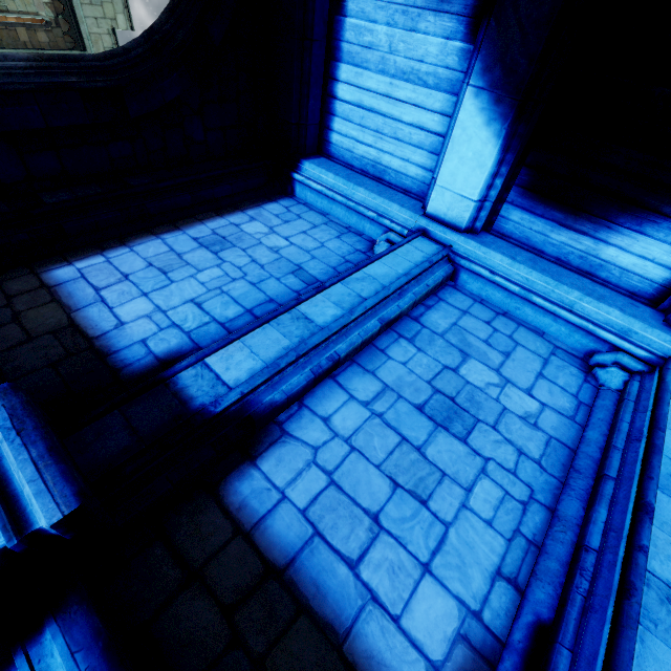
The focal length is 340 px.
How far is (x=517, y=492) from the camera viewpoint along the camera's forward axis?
264cm

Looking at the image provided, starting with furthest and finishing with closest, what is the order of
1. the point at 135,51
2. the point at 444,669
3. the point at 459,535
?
the point at 135,51
the point at 459,535
the point at 444,669

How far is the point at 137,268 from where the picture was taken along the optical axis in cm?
392

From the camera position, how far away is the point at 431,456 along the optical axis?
2.75m

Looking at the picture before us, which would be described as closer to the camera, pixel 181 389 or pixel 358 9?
pixel 181 389

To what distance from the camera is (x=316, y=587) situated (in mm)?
2053

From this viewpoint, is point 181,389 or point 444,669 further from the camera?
point 181,389

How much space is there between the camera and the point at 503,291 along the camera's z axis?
420 cm

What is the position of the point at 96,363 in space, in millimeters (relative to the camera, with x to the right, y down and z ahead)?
(-2104, 245, 2959)

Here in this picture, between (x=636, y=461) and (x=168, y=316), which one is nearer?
(x=636, y=461)

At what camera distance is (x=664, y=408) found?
292 cm

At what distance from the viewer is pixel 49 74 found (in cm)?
353

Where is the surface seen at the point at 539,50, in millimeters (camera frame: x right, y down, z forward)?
(1914, -2671, 3148)

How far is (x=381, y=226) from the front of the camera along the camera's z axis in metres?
4.97

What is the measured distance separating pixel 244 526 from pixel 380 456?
1.11 metres

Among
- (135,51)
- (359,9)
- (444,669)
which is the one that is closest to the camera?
(444,669)

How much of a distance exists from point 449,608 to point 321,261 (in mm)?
3756

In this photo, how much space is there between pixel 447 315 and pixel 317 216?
272 centimetres

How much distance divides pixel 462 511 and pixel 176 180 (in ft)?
17.4

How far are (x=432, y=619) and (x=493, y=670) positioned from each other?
0.38 metres

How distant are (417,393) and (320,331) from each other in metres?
1.10

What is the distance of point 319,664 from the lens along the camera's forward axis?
71.5 inches

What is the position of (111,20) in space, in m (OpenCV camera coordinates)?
(-9.34, -13.15, 14.00)
